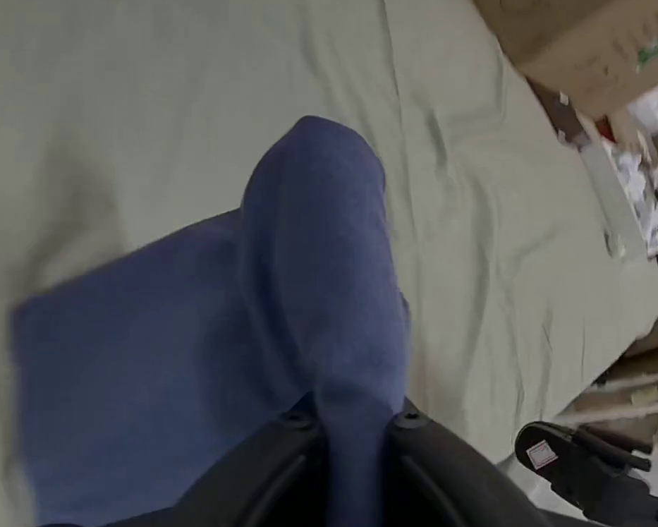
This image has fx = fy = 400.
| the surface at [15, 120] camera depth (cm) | 20.4 |
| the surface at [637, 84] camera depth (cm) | 80.3 |
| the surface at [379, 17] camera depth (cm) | 47.3 |
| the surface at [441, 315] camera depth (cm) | 35.1 |
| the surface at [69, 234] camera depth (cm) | 21.0 |
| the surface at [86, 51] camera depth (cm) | 24.3 |
